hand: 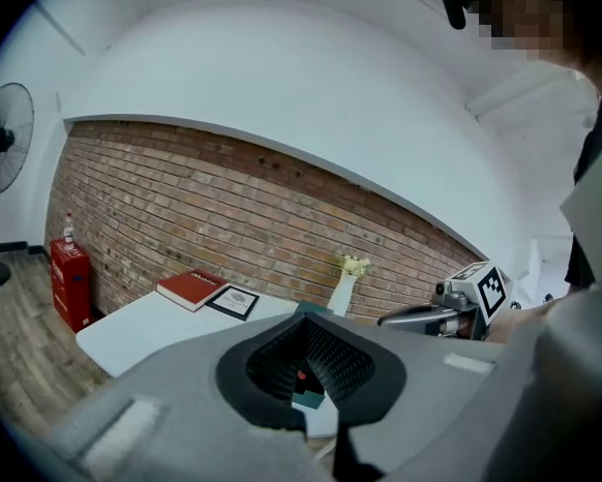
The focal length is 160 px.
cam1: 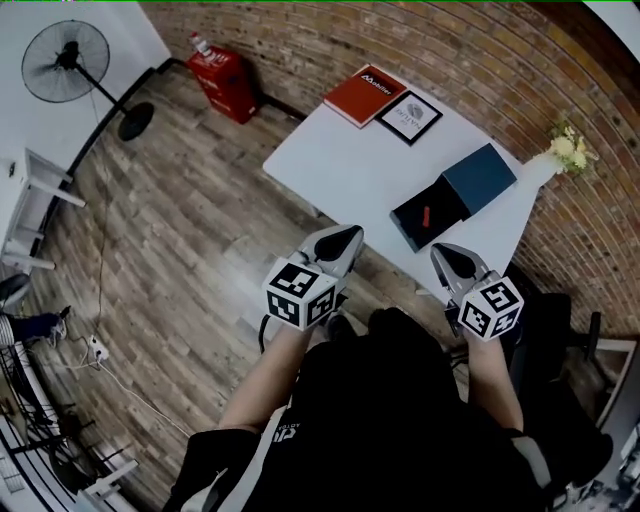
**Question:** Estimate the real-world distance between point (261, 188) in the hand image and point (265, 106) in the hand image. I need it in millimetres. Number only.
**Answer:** 394

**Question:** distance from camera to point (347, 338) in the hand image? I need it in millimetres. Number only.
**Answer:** 66

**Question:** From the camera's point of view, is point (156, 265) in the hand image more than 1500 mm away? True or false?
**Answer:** false

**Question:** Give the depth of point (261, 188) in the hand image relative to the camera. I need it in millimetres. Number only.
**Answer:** 723

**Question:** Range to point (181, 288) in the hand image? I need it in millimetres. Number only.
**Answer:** 454

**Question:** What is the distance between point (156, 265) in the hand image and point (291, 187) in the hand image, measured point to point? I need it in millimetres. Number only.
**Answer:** 837

